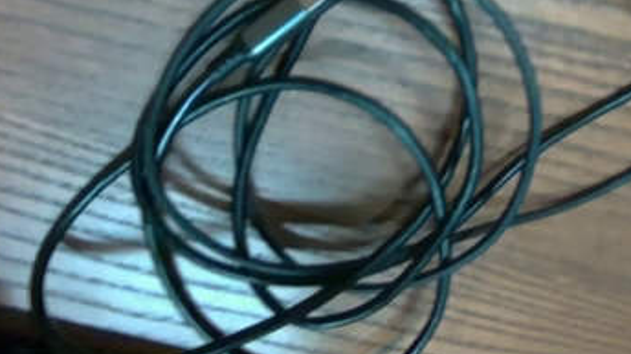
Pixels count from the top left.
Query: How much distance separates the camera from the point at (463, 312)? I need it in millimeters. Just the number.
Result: 244
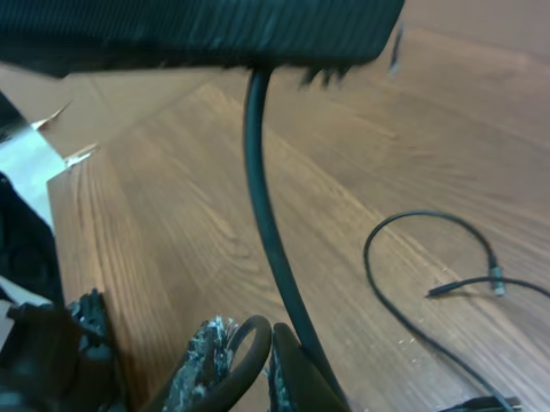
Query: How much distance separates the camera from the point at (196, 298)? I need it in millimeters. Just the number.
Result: 480
